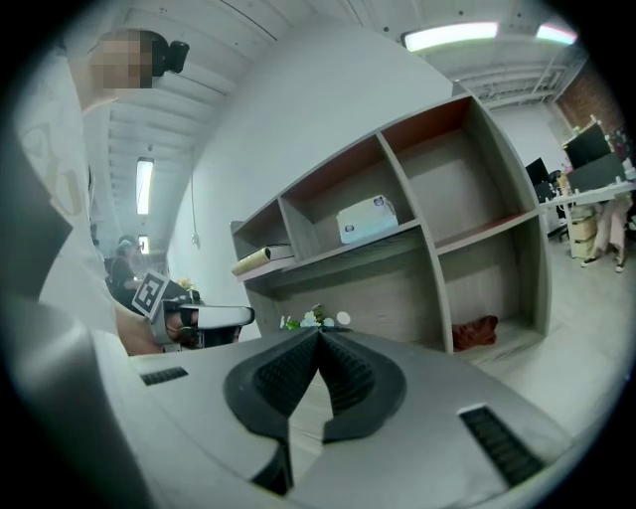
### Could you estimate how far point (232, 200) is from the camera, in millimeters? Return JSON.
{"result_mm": 839}

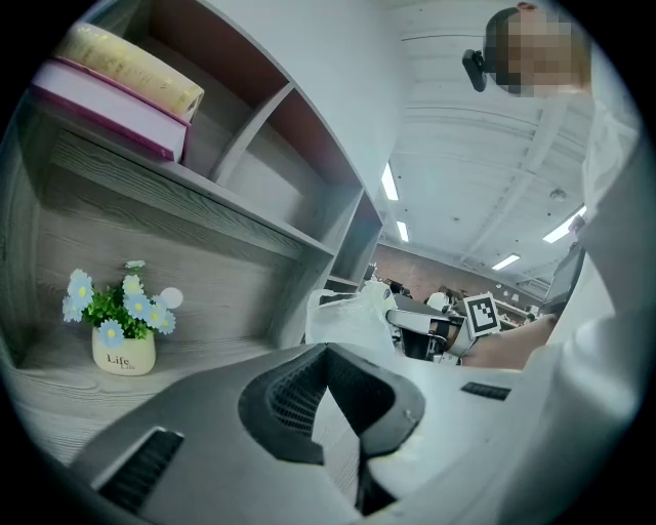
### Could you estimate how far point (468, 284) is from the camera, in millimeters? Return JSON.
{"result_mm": 3917}

